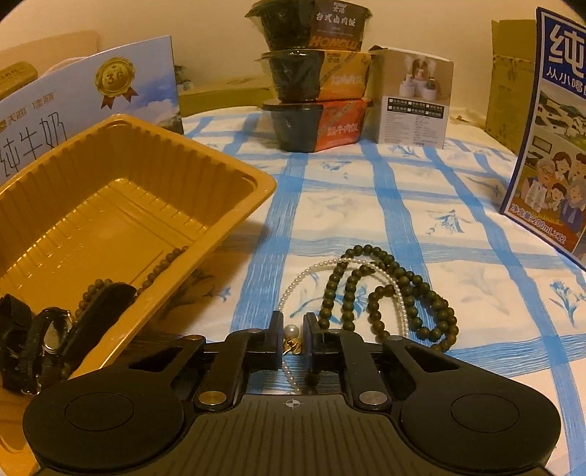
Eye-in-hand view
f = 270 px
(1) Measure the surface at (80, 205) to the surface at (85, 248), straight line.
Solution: approximately 6.3cm
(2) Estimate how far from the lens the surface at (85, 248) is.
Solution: approximately 19.2cm
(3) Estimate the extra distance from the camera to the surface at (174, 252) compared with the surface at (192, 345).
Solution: approximately 13.2cm
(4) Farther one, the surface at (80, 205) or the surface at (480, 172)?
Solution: the surface at (480, 172)
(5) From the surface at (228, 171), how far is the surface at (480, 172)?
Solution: approximately 40.8cm
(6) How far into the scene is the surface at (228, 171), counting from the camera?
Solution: approximately 21.1cm
